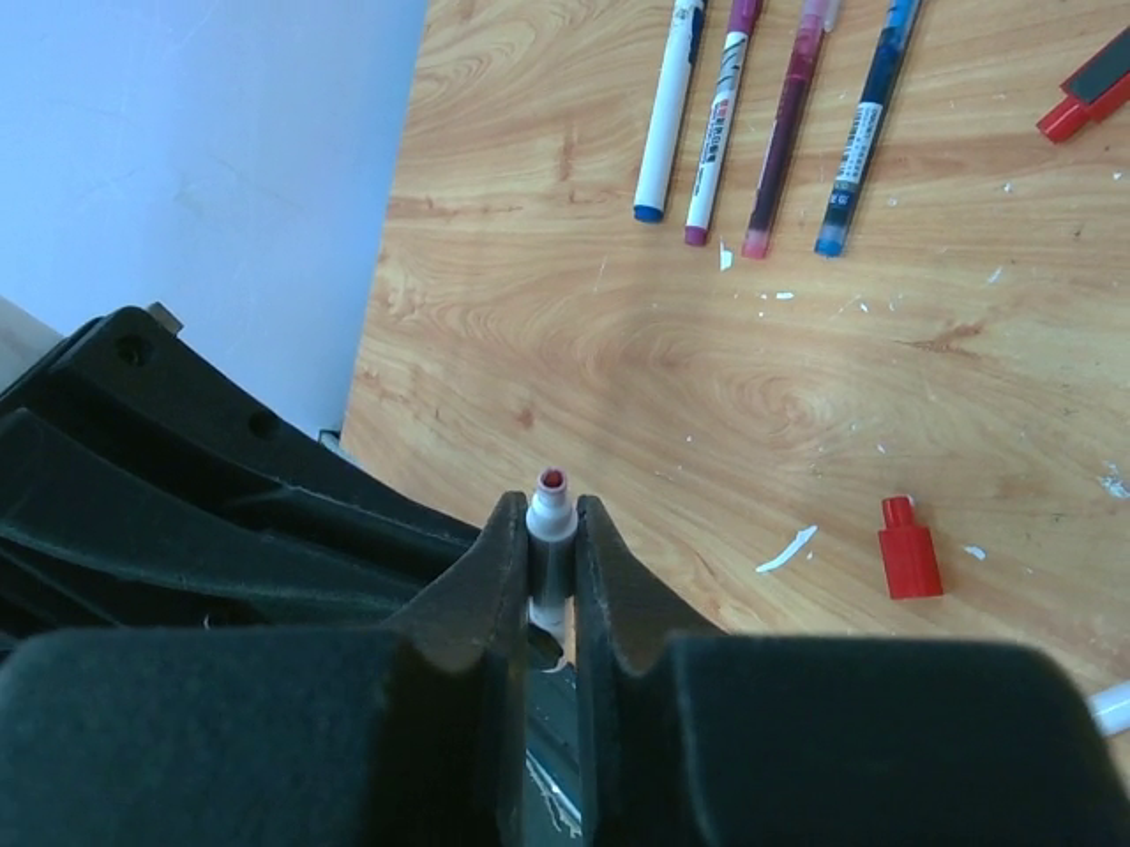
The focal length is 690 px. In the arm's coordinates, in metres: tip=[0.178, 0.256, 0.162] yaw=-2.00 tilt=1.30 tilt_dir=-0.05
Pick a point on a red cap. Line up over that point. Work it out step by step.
Red cap: at (904, 542)
Spot straight below the gripper: (881, 539)
Error right in the picture ~ 0.008 m
Error up in the picture ~ -0.002 m
Picture right, in the arm's axes = (cos(yaw), sin(yaw)) = (cos(-2.00), sin(-2.00)) = (-0.416, -0.909)
Picture up, in the arm's axes = (-sin(yaw), cos(yaw)) = (0.909, -0.416)
Move = error right * picture right + error up * picture up = 0.008 * (-0.416, -0.909) + (-0.002) * (0.909, -0.416) = (-0.005, -0.006) m
Goal = tip + move = (0.178, 0.256) + (-0.005, -0.006) = (0.173, 0.250) m
Length of the move = sqrt((-0.005)**2 + (-0.006)**2) = 0.008 m
Lined up before the move (within 0.02 m)? 0.008 < 0.02, so yes
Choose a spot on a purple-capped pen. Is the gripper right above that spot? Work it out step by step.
Purple-capped pen: at (696, 233)
Spot straight below the gripper: (881, 539)
Error right in the picture ~ -0.075 m
Error up in the picture ~ 0.148 m
Picture right, in the arm's axes = (cos(yaw), sin(yaw)) = (cos(-2.00), sin(-2.00)) = (-0.416, -0.909)
Picture up, in the arm's axes = (-sin(yaw), cos(yaw)) = (0.909, -0.416)
Move = error right * picture right + error up * picture up = -0.075 * (-0.416, -0.909) + 0.148 * (0.909, -0.416) = (0.166, 0.007) m
Goal = tip + move = (0.178, 0.256) + (0.166, 0.007) = (0.344, 0.263) m
Length of the move = sqrt(0.166**2 + 0.007**2) = 0.166 m
Lined up (within 0.02 m)? 0.166 >= 0.02, so no
